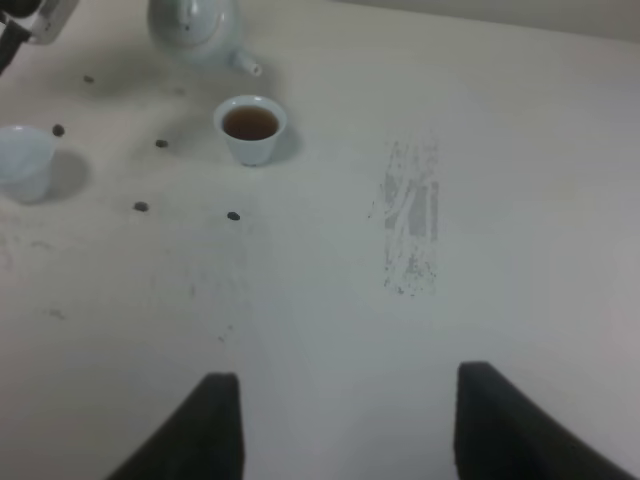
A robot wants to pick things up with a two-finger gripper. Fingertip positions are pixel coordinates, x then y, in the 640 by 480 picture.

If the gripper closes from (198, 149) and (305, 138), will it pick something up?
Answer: Yes

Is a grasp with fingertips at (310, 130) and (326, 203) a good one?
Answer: No

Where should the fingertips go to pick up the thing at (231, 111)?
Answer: [[204, 148], [301, 144]]

